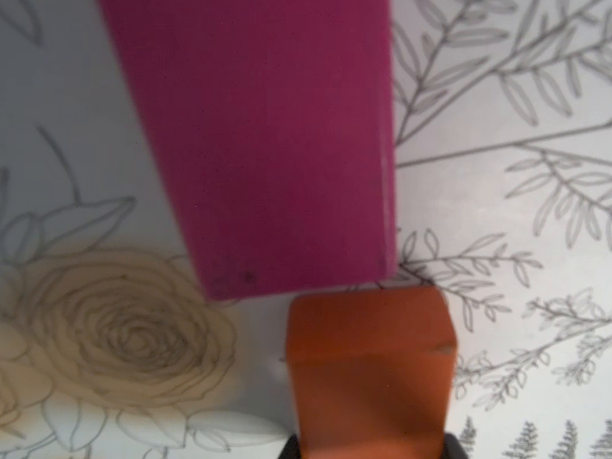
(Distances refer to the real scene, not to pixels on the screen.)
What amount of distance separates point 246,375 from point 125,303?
0.029 metres

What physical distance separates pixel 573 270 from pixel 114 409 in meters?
0.104

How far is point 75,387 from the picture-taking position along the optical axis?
92 millimetres

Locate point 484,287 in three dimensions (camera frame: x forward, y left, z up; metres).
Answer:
(0.075, -0.037, -0.011)

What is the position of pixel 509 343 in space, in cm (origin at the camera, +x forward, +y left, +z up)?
(8.4, -4.7, -2.5)

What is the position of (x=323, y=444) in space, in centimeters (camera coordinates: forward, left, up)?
(8.0, -0.4, -4.1)

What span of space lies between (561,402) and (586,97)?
7.8 cm

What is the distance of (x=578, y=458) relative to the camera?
0.109 metres

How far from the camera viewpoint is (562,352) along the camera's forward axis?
0.280ft

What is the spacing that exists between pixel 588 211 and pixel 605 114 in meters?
0.018

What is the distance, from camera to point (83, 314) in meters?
0.081

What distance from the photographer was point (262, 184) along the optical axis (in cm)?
5.0

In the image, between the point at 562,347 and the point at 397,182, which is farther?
the point at 562,347

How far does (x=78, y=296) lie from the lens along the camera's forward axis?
0.078 m

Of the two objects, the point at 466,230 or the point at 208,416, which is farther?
the point at 208,416

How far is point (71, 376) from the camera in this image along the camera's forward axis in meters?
0.090

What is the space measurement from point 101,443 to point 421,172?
3.78 inches

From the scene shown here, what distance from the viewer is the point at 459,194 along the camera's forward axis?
65mm

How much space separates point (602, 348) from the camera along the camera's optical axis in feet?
0.277

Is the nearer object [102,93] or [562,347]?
[102,93]
